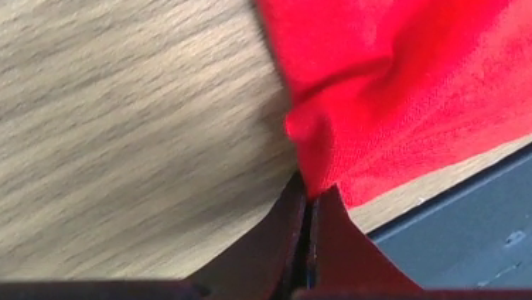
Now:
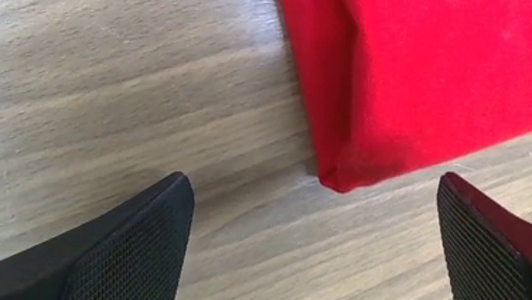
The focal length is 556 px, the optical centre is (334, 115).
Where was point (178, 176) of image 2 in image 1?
moved
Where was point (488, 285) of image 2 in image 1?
on the gripper
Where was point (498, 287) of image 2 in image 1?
on the gripper
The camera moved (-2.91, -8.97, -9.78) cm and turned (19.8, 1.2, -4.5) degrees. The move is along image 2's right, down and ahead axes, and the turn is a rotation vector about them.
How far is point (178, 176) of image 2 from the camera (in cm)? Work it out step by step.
Same point in image 1: it moved, so can't triangulate
Estimated depth ≈ 14.3 cm
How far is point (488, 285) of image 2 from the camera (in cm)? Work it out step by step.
Same point in image 1: it moves with the camera, so can't triangulate
Estimated depth ≈ 10.2 cm
